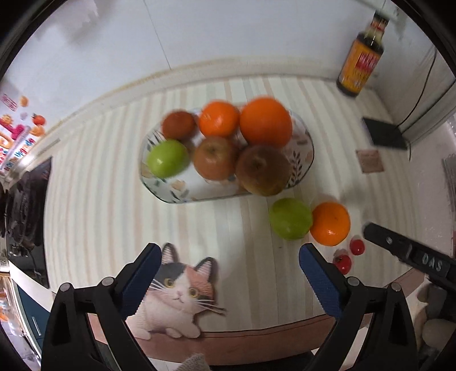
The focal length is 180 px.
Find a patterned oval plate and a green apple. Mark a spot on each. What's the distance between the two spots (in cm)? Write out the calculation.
Patterned oval plate: pixel (305, 148), depth ~ 24.8 cm
Green apple: pixel (167, 158), depth ~ 21.9 cm
Gap across the image ~ 20.1 cm
Depth gap = 24.8 - 21.9 = 2.9 cm
Straight-line distance = sqrt(gap across the image**2 + depth gap**2) = sqrt(20.1**2 + 2.9**2) = 20.3 cm
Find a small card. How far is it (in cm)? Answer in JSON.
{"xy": [369, 161], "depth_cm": 25.9}
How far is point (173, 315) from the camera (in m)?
0.216
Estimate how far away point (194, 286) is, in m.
0.228
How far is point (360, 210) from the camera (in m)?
0.238
